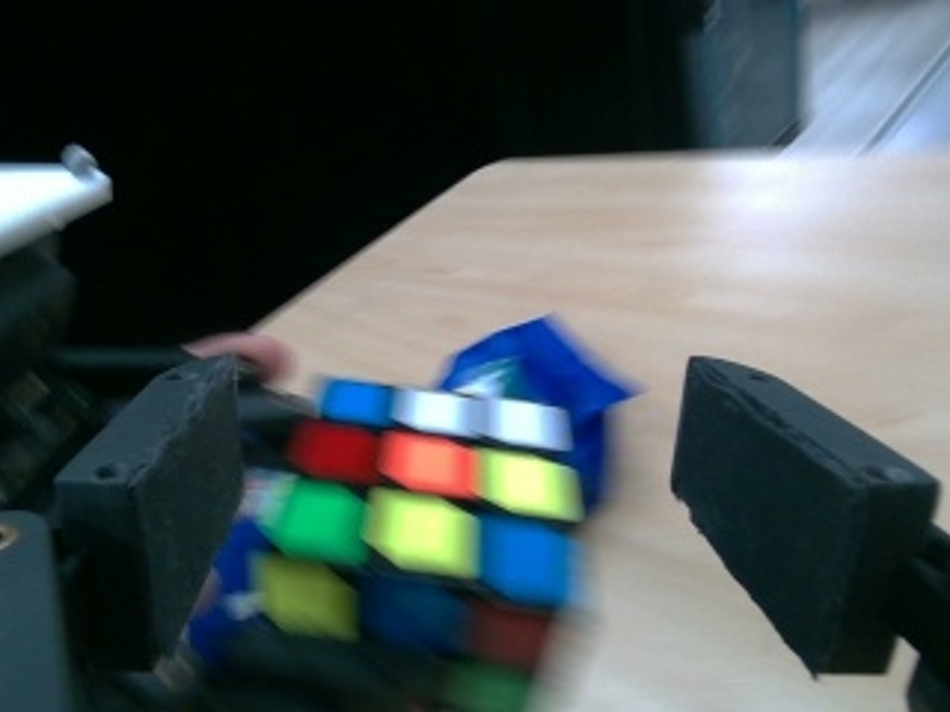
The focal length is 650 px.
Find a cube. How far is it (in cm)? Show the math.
Pixel: (417, 520)
Opposite edges: (367, 524), (475, 542)
Apparent span = sqrt((475 - 367)^2 + (542 - 524)^2) = 109 px
Actual span: about 1.9 cm
Depth = focal length * actual span / apparent span = 650 * 1.9 / 109 = 11.3 cm
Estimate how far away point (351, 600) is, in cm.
11.2
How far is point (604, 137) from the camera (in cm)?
133.3
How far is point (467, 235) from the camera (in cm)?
53.0
